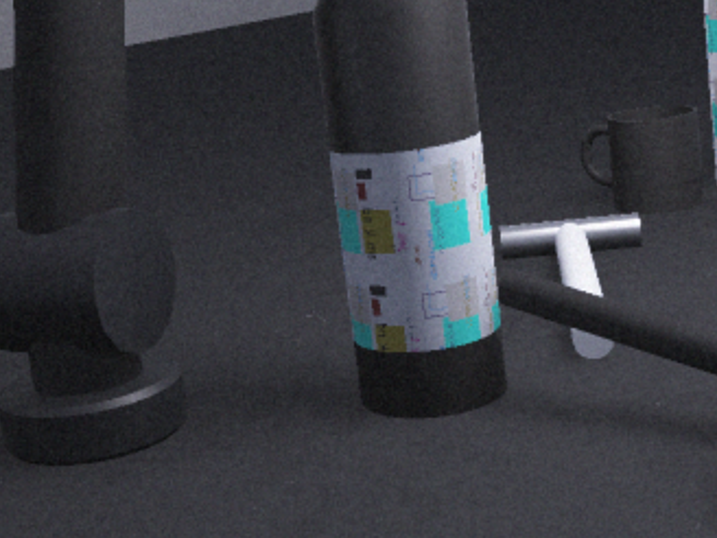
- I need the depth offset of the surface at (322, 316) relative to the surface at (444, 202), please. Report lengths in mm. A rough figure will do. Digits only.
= 267
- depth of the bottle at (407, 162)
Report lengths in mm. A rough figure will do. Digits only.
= 775
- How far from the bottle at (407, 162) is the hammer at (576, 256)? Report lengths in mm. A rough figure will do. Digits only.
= 289
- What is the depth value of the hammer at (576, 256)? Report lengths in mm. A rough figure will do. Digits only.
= 1028
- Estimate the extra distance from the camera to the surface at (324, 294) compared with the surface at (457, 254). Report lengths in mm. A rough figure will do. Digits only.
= 320
